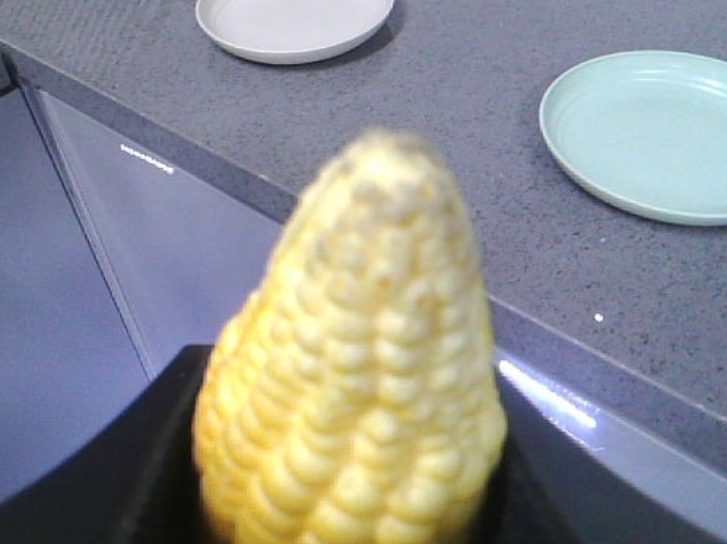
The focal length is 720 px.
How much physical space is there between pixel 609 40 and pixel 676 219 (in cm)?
24.6

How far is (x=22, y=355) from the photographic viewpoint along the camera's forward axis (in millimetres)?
937

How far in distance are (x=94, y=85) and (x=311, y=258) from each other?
661 millimetres

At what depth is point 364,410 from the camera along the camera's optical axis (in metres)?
0.078

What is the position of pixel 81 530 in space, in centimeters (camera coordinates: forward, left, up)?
(6.8, 2.6, -2.4)

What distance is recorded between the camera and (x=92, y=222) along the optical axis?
2.929ft

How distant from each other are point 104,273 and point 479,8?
59.5cm

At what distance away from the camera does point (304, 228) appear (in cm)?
8.7

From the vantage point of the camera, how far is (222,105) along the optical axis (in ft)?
2.096

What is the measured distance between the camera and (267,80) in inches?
25.98

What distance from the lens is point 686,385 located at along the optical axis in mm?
438

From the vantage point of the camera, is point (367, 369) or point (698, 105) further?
point (698, 105)

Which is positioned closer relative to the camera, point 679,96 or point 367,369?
point 367,369

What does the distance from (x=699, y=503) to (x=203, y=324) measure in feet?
1.840

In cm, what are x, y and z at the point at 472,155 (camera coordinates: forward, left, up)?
(57.0, -8.6, 9.2)

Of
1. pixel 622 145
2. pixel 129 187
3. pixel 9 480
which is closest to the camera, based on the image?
pixel 622 145

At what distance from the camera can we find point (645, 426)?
474mm

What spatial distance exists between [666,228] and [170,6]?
55.4cm

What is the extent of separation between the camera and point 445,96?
62.3cm

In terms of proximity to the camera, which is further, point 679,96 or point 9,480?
point 9,480

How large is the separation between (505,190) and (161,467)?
1.593ft

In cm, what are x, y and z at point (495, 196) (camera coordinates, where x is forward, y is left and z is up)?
(53.9, -9.8, 5.7)

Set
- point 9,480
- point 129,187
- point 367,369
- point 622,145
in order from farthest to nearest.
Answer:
point 9,480 → point 129,187 → point 622,145 → point 367,369
